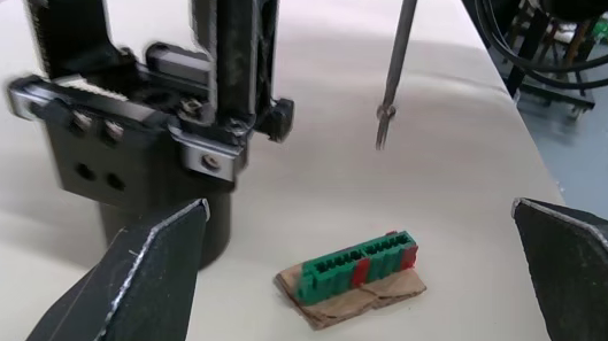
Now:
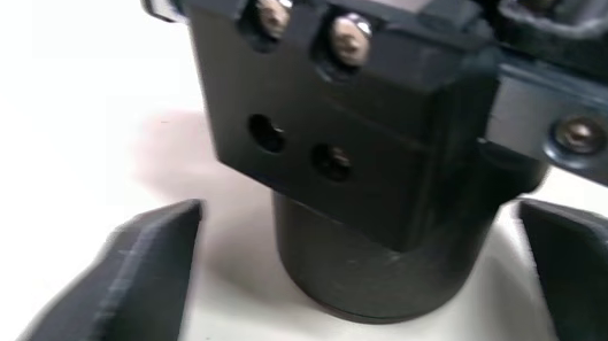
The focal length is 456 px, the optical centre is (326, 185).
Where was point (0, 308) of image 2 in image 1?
out of view
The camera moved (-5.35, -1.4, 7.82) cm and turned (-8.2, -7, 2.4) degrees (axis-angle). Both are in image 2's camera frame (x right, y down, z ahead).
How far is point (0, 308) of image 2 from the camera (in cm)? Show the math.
Same point in image 1: out of view, so can't triangulate
Depth ≈ 9.2 cm
